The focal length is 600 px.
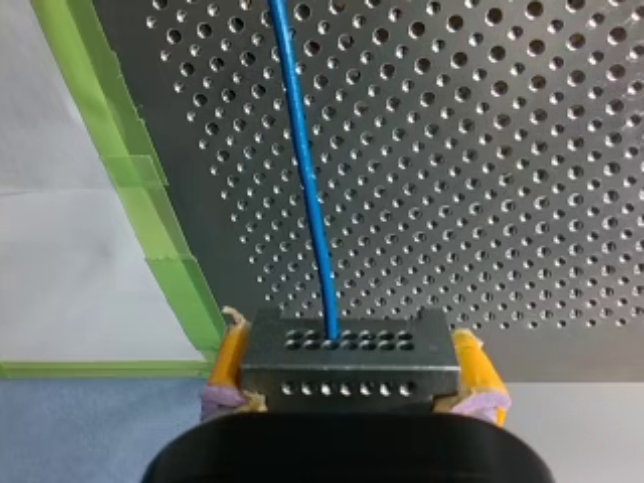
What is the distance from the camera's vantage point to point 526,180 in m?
0.373

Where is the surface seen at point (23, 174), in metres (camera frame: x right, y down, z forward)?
(-0.224, -0.050, 0.466)

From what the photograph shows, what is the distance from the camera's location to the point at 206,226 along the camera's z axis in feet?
1.481

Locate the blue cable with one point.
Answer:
(308, 172)

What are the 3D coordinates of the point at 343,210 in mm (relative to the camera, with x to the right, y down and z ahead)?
(15, -22, 418)

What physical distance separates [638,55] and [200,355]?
424 millimetres

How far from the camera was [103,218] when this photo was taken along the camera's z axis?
0.471 metres

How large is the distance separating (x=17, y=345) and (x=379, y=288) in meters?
0.390

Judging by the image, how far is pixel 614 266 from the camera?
0.400m

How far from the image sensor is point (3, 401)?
27.37 inches

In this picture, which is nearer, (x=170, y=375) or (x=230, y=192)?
(x=230, y=192)

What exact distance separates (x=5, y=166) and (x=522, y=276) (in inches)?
15.35

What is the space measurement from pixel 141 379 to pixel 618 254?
0.487m

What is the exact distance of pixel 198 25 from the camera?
0.354 metres

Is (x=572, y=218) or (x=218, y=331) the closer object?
(x=572, y=218)

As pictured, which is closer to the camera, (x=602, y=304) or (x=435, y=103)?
(x=435, y=103)

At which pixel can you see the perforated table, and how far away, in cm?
[538,151], 36.2 cm

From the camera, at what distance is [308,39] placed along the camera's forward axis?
1.133 feet

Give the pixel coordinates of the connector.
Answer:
[347, 349]

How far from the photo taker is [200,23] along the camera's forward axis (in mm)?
353
